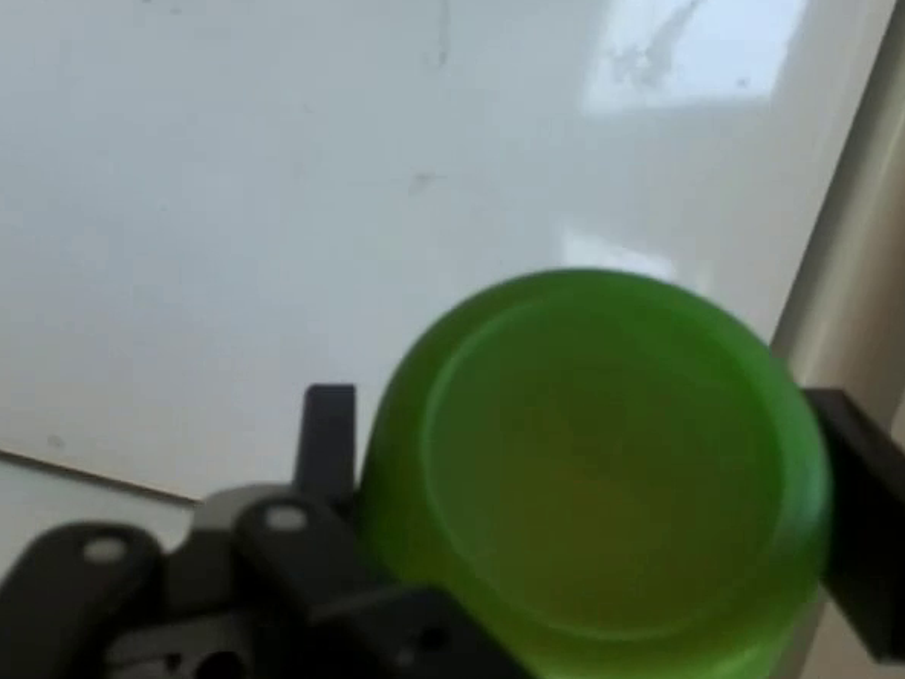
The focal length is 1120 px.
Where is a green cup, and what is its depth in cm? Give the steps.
Location: (593, 484)
Opposite edges: (405, 358), (808, 600)
Apparent size = sqrt((808 - 405)**2 + (600 - 358)**2) = 470 px
True size ~ 5.7 cm
Distance = focal length * true size / apparent size = 1120 * 5.7 / 470 = 13.6 cm
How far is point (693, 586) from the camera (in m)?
0.132
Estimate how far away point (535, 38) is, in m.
0.298
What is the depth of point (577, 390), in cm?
14.2
